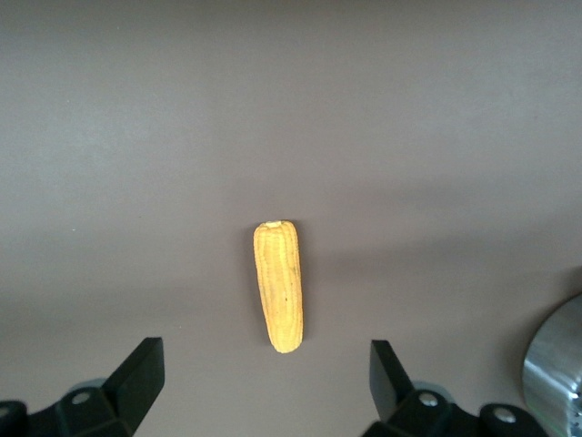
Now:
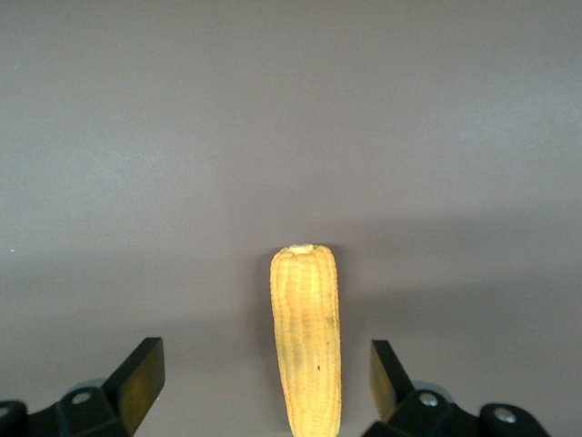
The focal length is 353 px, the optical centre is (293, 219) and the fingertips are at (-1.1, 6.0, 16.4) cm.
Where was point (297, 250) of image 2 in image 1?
[271, 225]
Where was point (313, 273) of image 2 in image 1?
[280, 239]
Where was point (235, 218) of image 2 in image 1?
[229, 203]
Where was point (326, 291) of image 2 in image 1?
[289, 251]
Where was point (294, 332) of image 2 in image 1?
[270, 277]
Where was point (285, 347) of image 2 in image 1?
[264, 287]
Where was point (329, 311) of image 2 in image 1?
[292, 263]
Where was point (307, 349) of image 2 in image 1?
[278, 287]
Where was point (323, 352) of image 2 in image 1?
[288, 289]
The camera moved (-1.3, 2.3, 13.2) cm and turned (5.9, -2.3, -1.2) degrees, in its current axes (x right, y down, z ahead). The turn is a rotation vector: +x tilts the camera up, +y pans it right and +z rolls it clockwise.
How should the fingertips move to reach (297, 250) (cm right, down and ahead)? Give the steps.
In image 1: (271, 225)
Lens distortion: small, but the parallax is too slight for a reliable depth
Depth ≈ 25.2 cm
Right of the camera = (x - centre x) · depth / focal length = (297 - 293) · 25.2 / 353 = 0.3 cm
Down from the camera = (y - centre y) · depth / focal length = (250 - 219) · 25.2 / 353 = 2.2 cm
From the fingertips = (right, down, depth) - fingertips = (0.3, 2.2, 25.2) - (-1.1, 6.0, 16.4) = (1.4, -3.8, 8.8) cm
Is that point where the fingertips would close? no
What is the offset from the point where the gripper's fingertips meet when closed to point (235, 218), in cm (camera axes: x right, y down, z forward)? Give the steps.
In image 1: (229, 203)
Lens distortion: small
With the camera's turn undone = (229, 203) rotated by (-5.9, 2.3, 1.2) degrees = (243, 238)
Shift in y = 238 - 218 = 20 px
Pixels from centre = 238 - 219 = 19 px
Depth = (focal length · move down - pixels from centre · move ahead) / shift = (353 · 2.3 - 19 · 13.2) / 20 = (811.9 - 250.8) / 20 = 561.1 / 20 = 28.1 cm
Right of the camera = (x - centre x) · depth / focal length = (235 - 293) · 28.1 / 353 = -4.6 cm
Down from the camera = (y - centre y) · depth / focal length = (218 - 219) · 28.1 / 353 = -0.1 cm
From the fingertips = (right, down, depth) - fingertips = (-4.6, -0.1, 28.1) - (-1.1, 6.0, 16.4) = (-3.5, -6.1, 11.7) cm
Is that point where the fingertips would close? no
